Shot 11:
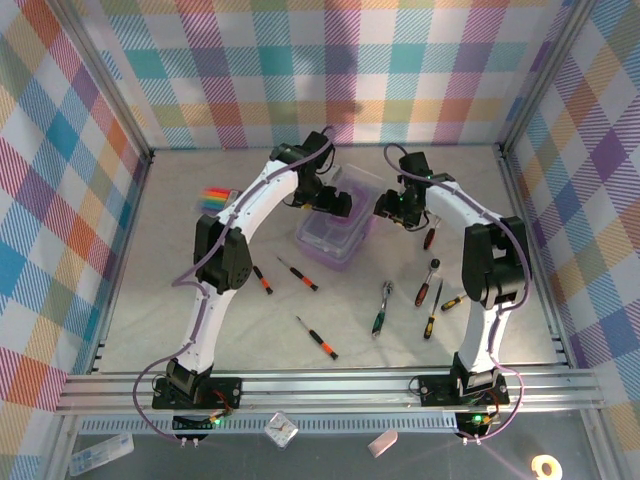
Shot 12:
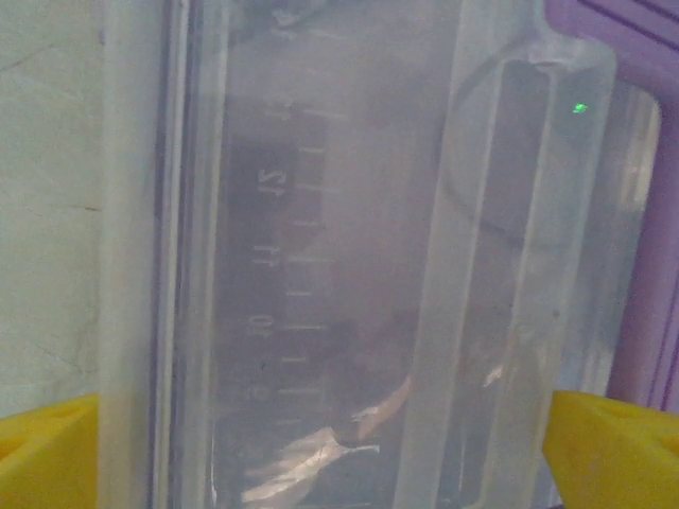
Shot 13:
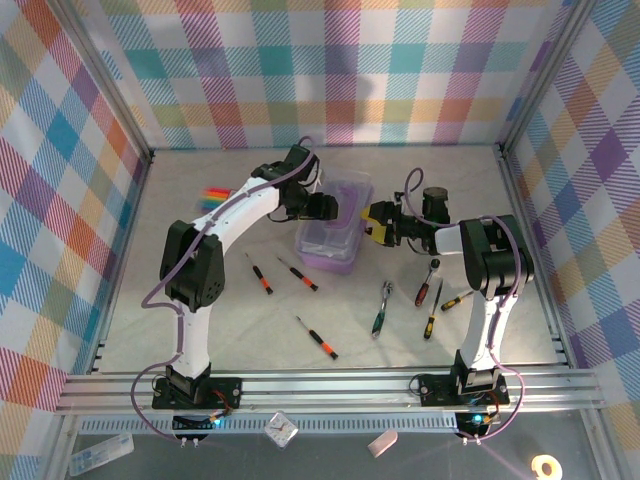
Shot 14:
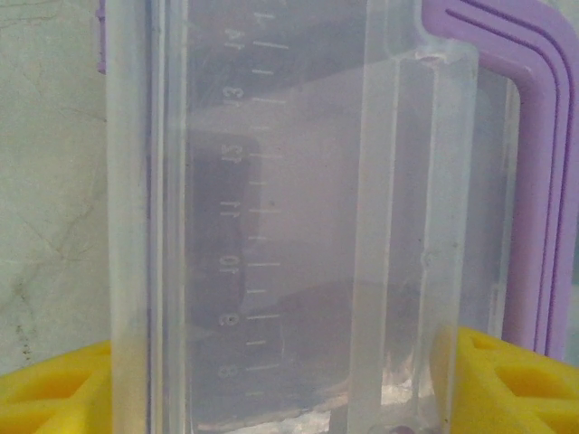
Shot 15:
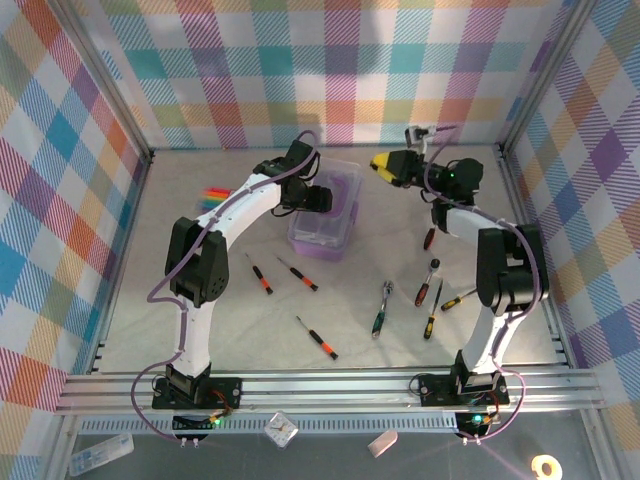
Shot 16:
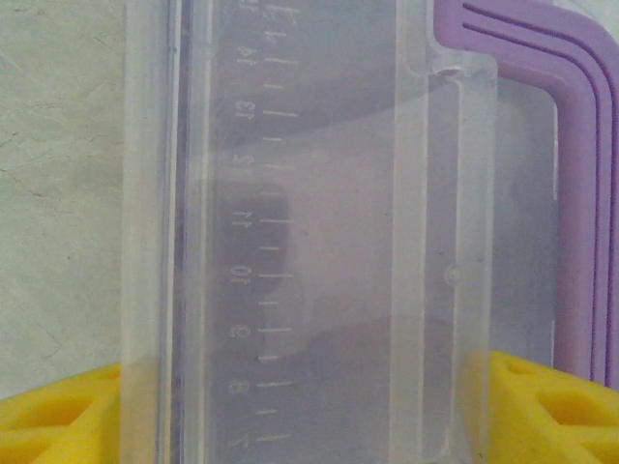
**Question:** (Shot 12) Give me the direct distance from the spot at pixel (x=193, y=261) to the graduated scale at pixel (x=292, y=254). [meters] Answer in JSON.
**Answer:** {"result_m": 0.040}

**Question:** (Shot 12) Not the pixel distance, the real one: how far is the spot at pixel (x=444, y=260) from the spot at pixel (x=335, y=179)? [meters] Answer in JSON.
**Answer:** {"result_m": 0.064}

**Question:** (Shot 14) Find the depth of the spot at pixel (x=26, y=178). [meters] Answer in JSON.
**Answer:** {"result_m": 0.159}

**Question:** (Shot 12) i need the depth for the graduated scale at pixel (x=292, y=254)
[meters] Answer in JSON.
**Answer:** {"result_m": 0.175}

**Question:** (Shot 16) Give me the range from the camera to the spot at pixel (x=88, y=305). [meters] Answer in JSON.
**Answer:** {"result_m": 0.167}

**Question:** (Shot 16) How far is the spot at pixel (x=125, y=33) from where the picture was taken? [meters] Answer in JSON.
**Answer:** {"result_m": 0.160}

